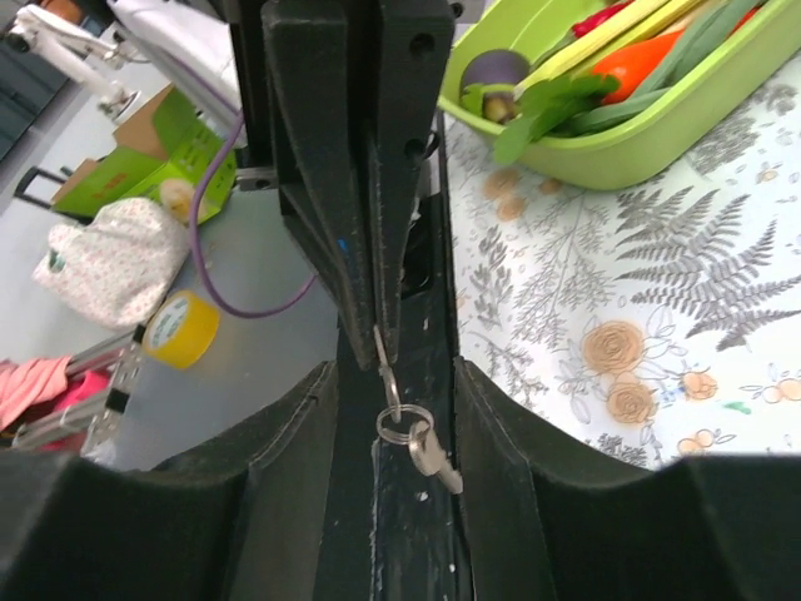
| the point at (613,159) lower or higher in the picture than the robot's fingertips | higher |
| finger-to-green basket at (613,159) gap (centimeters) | 28.1 |
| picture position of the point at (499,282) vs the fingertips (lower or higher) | higher |
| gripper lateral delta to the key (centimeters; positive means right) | 1.0 |
